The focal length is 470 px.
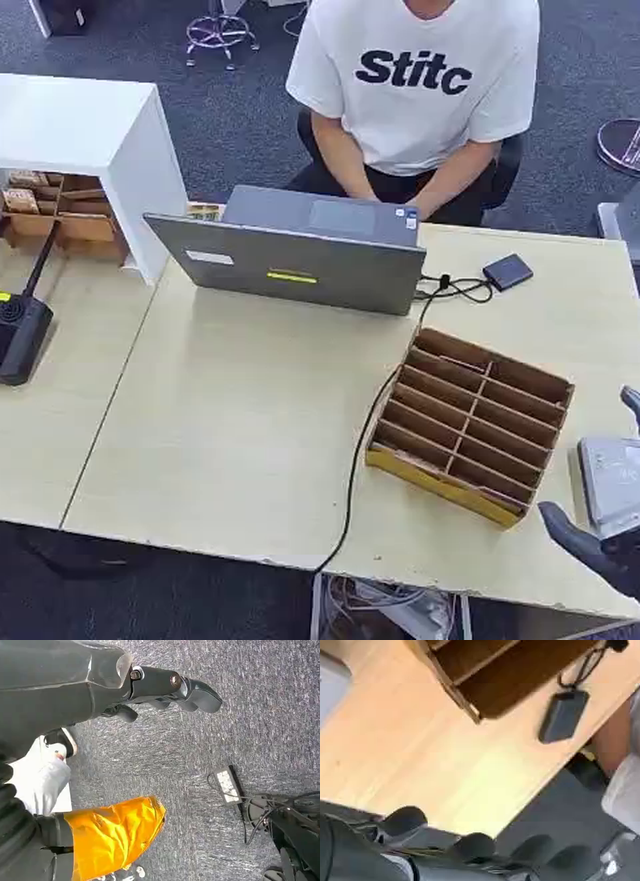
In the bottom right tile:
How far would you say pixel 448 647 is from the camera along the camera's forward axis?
11.67 inches

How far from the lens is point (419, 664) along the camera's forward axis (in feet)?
1.363

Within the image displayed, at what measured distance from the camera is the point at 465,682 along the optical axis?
1.040 ft

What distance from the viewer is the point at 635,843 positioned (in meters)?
3.571
